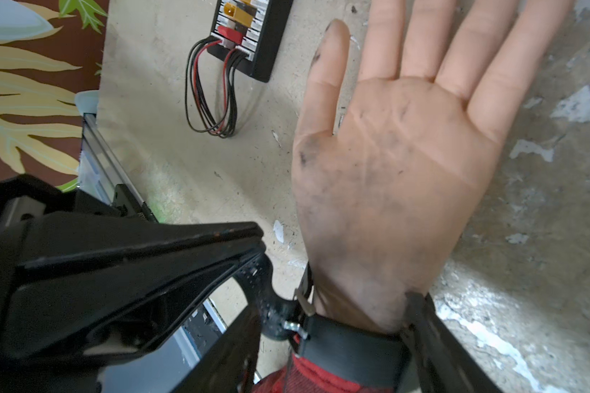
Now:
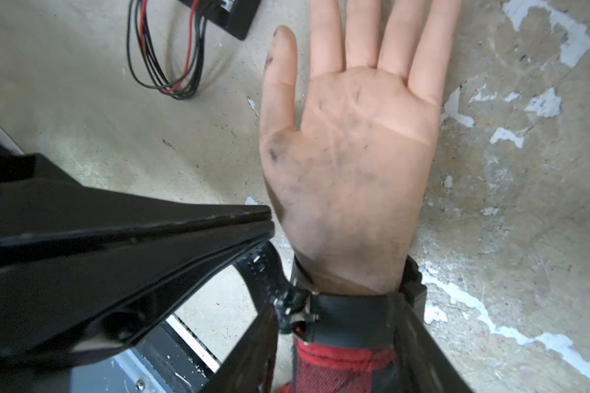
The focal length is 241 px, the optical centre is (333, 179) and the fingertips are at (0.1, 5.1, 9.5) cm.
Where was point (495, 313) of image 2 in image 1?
[536, 366]
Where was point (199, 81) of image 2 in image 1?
[236, 121]
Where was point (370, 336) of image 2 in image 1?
[361, 370]
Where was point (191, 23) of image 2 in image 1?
[224, 75]
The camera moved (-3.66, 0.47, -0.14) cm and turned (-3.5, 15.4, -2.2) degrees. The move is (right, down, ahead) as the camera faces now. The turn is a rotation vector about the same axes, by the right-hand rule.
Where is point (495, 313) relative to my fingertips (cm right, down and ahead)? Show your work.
Same point in image 1: (536, 366)
Lens distortion: small
Corrected for the turn = (536, 366) rotated by (3.5, -15.4, 2.2) degrees = (433, 323)
Shift in x = 433 - 495 = -62 px
Pixels from centre = 433 - 333 = 100 px
Depth = (focal length · move right - pixels from centre · move ahead) / shift = (241 · (-3.66) - 100 · (-0.14)) / (-62) = (-882.06 - (-14)) / (-62) = -868.06 / (-62) = 14.0 cm
Right of the camera ≈ 9.4 cm
Down from the camera ≈ 7.3 cm
Offset = (right, down, depth) - fingertips = (9.4, 7.3, 14.0) - (0.1, 5.1, 9.5) = (9.3, 2.2, 4.5) cm
Would the fingertips close on that exact spot? no
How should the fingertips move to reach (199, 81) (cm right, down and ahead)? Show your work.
Same point in image 1: (236, 121)
Lens distortion: small
Corrected for the turn = (236, 121) rotated by (3.5, -15.4, 2.2) degrees = (150, 88)
Shift in x = 150 - 199 = -49 px
Pixels from centre = 150 - 333 = -183 px
Depth = (focal length · move right - pixels from centre · move ahead) / shift = (241 · (-3.66) - (-183) · (-0.14)) / (-49) = (-882.06 - 25.62) / (-49) = -907.68 / (-49) = 18.5 cm
Right of the camera ≈ -10.3 cm
Down from the camera ≈ -7.1 cm
Offset = (right, down, depth) - fingertips = (-10.3, -7.1, 18.5) - (0.1, 5.1, 9.5) = (-10.4, -12.2, 9.0) cm
Would the fingertips close on that exact spot? no
